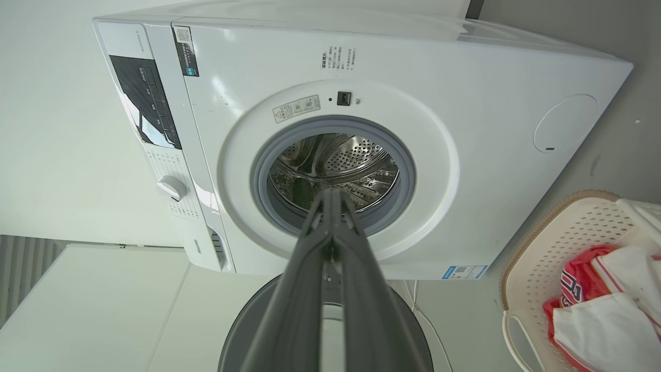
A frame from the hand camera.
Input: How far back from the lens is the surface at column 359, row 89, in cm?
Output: Close to 40 cm.
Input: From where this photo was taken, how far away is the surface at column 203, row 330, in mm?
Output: That's 1157 mm.
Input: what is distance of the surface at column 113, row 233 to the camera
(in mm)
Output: Depth: 1627 mm.
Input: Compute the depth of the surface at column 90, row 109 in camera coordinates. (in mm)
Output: Its depth is about 1093 mm.
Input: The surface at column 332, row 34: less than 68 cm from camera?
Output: yes
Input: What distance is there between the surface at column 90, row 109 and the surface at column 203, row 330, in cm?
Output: About 111 cm.
